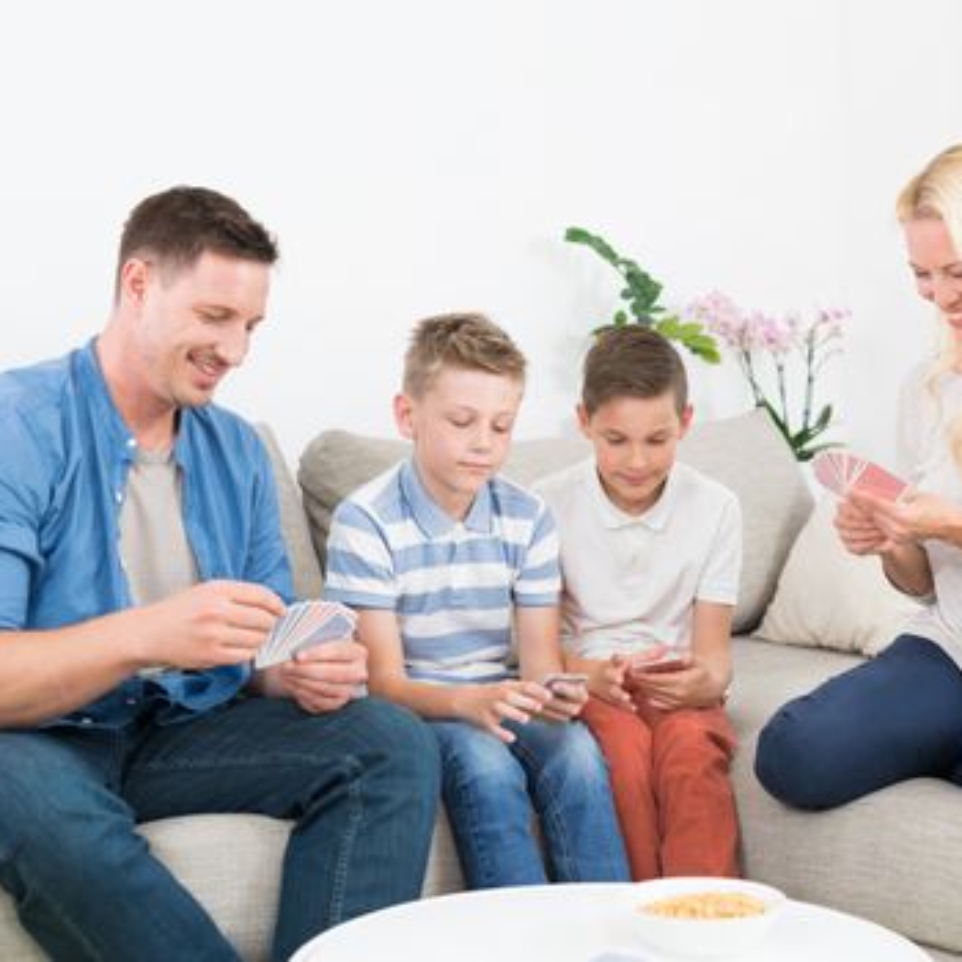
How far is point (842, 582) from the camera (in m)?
3.459
